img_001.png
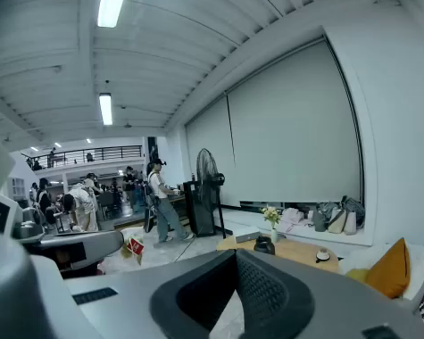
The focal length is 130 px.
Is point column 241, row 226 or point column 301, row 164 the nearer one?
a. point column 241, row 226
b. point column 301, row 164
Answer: b
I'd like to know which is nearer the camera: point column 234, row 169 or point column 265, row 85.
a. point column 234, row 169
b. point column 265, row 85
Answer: b
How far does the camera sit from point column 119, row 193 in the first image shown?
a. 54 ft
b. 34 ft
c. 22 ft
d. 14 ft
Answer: d
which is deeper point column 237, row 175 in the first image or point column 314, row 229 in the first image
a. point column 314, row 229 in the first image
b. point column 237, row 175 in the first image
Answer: b
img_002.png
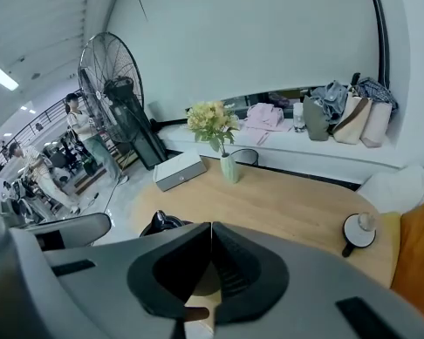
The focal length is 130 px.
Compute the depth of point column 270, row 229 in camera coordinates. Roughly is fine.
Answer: 1 ft
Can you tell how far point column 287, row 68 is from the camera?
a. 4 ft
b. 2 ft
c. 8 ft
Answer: b
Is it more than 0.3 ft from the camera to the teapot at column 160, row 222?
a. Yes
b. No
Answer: a
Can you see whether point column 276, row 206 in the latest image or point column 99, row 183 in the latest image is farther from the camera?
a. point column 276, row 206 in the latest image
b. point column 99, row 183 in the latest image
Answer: b
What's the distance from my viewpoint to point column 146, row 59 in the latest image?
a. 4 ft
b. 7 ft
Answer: a
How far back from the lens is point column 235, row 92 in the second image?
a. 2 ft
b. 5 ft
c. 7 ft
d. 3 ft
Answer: d
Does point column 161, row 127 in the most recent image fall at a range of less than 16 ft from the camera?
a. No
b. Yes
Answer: b
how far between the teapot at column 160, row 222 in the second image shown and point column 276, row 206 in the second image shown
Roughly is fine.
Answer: 1 ft
